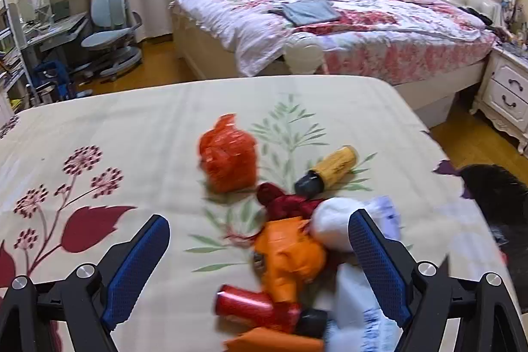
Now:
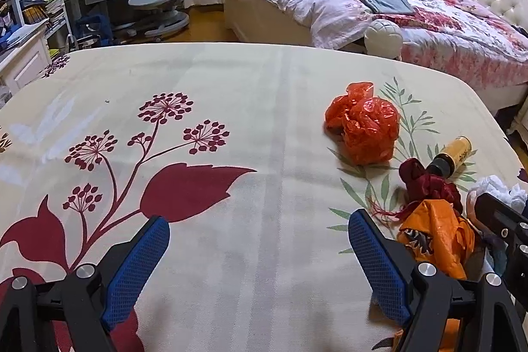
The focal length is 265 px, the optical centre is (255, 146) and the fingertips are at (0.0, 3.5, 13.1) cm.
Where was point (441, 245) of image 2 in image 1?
[268, 267]
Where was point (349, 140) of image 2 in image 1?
[208, 172]
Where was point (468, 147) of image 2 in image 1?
[352, 156]
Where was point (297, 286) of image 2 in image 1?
[155, 298]
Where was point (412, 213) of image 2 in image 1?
[261, 235]
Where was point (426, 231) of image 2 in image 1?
[264, 252]
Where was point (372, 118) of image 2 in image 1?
[223, 150]
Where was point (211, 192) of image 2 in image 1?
[103, 227]
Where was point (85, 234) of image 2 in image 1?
[28, 266]
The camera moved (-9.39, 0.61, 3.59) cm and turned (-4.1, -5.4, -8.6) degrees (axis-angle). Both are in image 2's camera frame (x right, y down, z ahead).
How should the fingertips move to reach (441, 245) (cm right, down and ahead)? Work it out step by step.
Match in image 1: (268, 267)
Lens distortion: too large to triangulate
Depth ≈ 11.5 cm
Right of the camera ≈ 10.5 cm
Down from the camera ≈ 5.6 cm
Offset = (right, down, depth) − fingertips = (10.5, 5.6, 11.5) − (0.0, 3.5, 13.1) = (10.5, 2.1, -1.6) cm
Would the fingertips close on that exact spot? no
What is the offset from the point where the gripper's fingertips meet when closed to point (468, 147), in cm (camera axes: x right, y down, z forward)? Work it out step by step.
Match in image 1: (352, 156)
Lens distortion: too large to triangulate
Depth ≈ 19.1 cm
Right of the camera ≈ 20.3 cm
Down from the camera ≈ 0.1 cm
Offset = (right, down, depth) − fingertips = (20.3, 0.1, 19.1) − (0.0, 3.5, 13.1) = (20.3, -3.4, 6.0) cm
Would the fingertips close on that exact spot? no
